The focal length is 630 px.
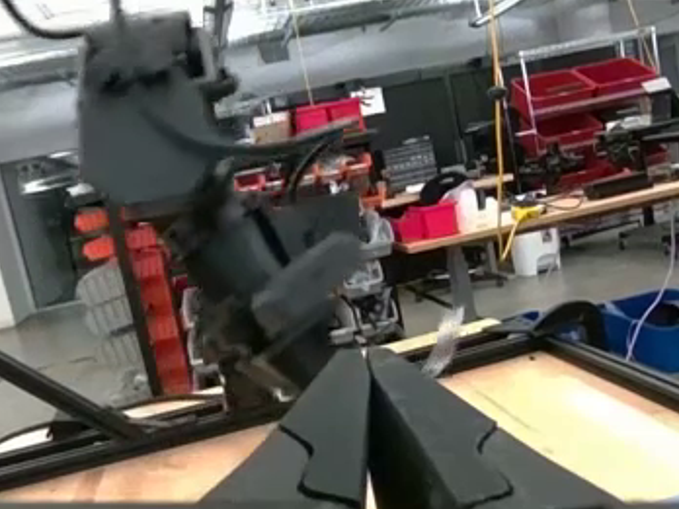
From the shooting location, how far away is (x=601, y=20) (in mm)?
5070

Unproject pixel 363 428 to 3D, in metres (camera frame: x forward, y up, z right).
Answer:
(0.075, -0.021, 0.003)

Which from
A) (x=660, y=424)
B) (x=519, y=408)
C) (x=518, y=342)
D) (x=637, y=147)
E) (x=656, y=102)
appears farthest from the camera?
(x=656, y=102)

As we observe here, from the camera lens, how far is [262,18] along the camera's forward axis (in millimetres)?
4493

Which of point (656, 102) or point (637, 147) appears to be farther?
point (656, 102)

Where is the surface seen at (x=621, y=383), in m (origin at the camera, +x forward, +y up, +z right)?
(0.637, -0.127, 0.276)

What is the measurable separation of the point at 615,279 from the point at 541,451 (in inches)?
121.46

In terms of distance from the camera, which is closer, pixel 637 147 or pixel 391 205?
pixel 391 205

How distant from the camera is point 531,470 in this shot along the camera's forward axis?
0.208 feet

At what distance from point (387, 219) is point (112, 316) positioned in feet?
3.743

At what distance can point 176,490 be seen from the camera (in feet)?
1.930

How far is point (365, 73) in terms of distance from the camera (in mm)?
4718

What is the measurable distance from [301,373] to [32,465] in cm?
48.2

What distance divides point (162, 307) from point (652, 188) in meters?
1.938

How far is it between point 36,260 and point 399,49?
10.410 feet

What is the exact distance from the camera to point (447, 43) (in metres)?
4.786

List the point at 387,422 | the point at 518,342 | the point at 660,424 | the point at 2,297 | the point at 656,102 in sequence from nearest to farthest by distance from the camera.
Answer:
1. the point at 387,422
2. the point at 660,424
3. the point at 518,342
4. the point at 656,102
5. the point at 2,297

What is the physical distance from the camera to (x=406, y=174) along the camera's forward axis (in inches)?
140.70

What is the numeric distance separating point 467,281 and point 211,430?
1.978 meters

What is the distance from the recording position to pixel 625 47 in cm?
499.0

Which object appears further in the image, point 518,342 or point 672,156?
point 672,156

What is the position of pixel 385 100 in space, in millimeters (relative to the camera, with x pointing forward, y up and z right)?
(3893, 937, 272)

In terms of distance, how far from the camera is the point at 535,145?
361.8 centimetres
